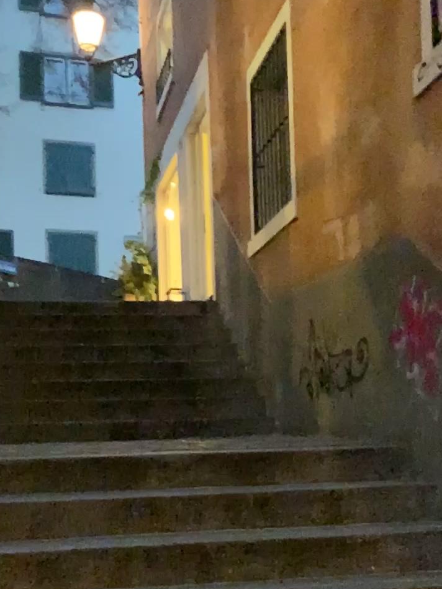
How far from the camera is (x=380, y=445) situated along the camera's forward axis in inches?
180

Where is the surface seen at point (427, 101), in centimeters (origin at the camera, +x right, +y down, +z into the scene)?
(91, -84, 440)

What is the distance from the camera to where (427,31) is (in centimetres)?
448

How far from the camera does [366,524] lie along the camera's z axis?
12.9 ft

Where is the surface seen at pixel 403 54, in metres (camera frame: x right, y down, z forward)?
(0.88, -1.14, 4.82)

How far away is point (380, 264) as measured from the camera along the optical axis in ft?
16.0

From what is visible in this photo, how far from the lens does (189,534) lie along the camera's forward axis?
12.4 ft

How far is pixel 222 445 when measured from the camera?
4.54 meters

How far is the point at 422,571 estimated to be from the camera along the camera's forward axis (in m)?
3.63

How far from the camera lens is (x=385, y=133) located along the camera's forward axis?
16.3ft

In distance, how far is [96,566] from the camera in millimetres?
3524
